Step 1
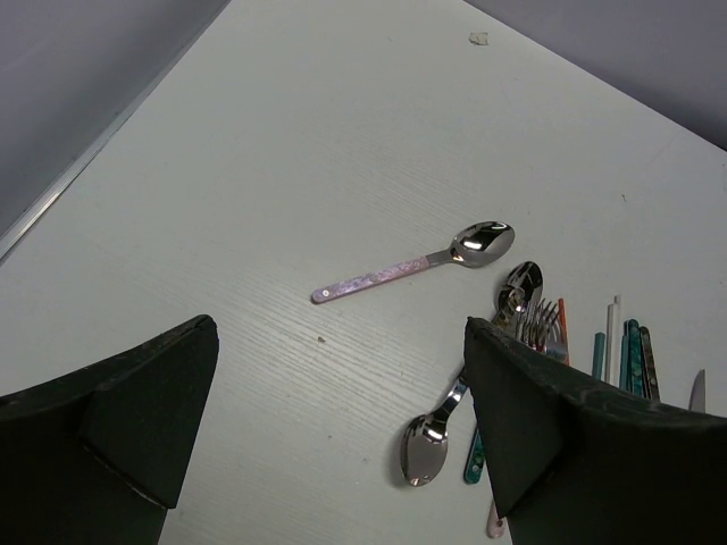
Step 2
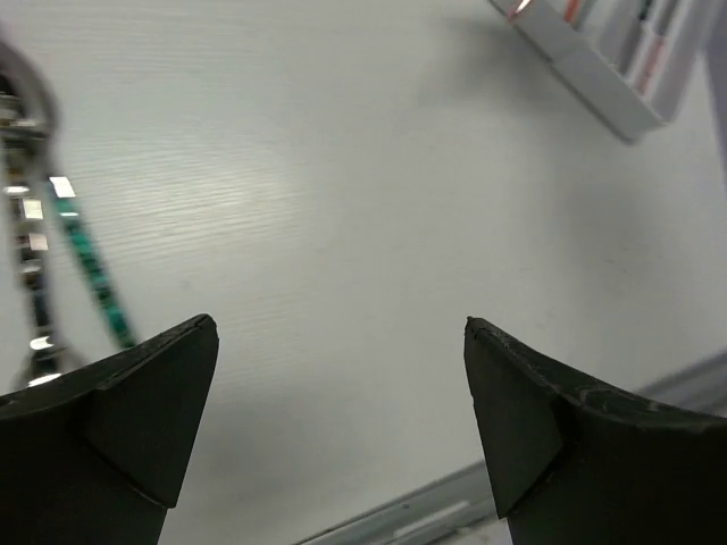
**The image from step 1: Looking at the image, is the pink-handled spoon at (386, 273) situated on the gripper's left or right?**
right

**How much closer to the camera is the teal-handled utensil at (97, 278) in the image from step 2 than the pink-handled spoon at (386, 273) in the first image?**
5.2 inches

